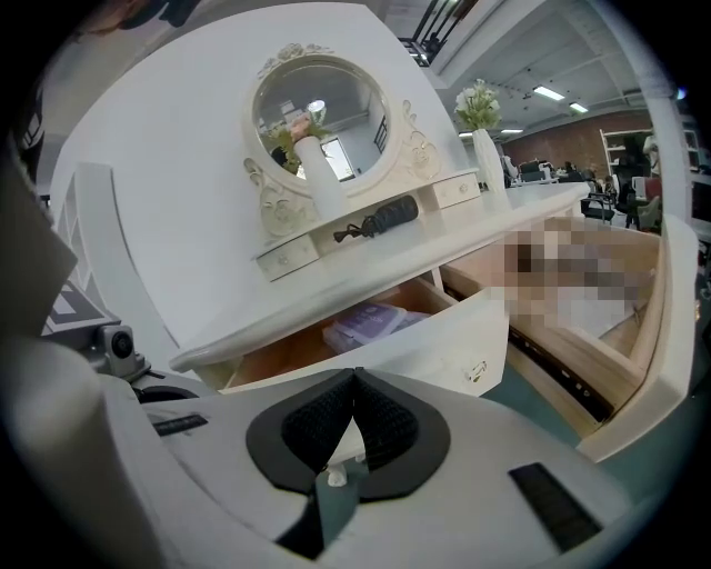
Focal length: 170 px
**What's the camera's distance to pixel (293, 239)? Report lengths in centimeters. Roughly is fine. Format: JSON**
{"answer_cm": 42}

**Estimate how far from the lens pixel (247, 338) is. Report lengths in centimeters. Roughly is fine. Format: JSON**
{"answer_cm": 17}

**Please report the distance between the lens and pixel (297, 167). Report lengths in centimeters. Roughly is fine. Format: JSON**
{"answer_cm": 45}

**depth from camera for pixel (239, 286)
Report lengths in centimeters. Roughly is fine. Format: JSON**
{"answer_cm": 55}

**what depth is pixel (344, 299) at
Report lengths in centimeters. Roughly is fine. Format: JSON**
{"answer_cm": 18}

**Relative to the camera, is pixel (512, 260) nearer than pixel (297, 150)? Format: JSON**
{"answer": true}

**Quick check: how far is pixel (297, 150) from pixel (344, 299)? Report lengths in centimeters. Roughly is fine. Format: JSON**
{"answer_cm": 46}

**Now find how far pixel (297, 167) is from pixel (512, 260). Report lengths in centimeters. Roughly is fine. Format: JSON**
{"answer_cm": 62}

